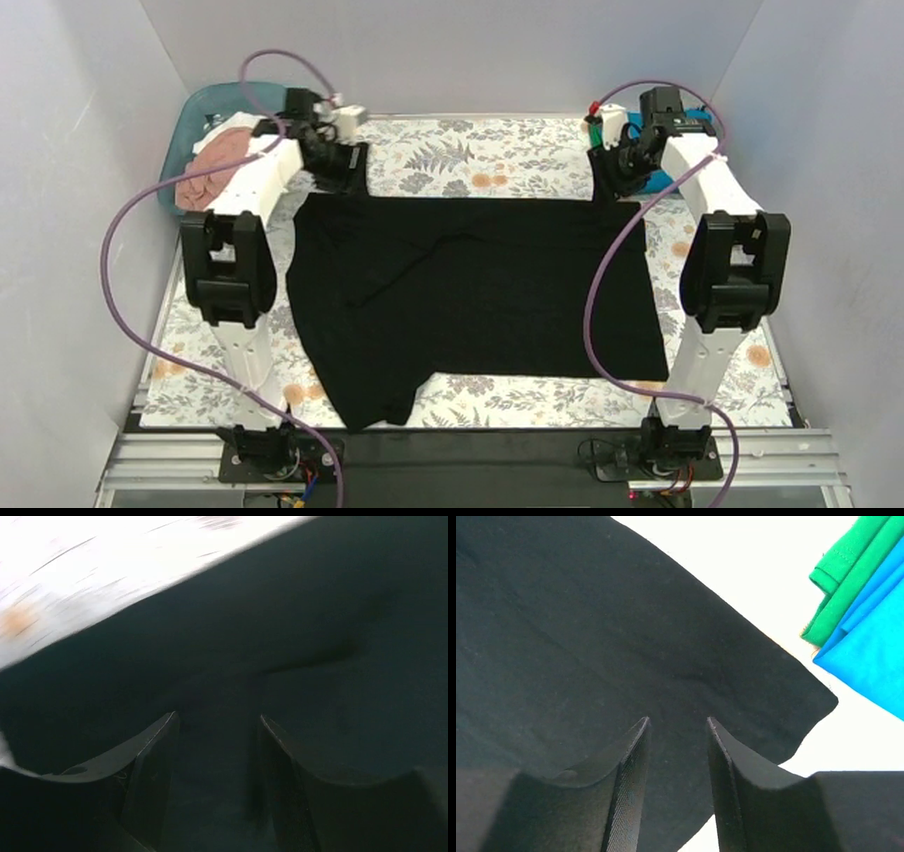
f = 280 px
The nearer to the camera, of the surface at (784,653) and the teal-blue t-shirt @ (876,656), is the teal-blue t-shirt @ (876,656).
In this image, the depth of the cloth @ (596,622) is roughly 23.8 cm.
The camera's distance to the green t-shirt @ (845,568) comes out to 19.6 cm.
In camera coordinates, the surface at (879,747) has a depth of 24.3 cm.
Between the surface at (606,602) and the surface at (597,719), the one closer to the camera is the surface at (606,602).
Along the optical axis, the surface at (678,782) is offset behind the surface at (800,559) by 7.1 cm.
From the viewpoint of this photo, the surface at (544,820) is 4.2 cm away.
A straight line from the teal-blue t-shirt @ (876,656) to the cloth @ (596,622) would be 21.5 cm long.
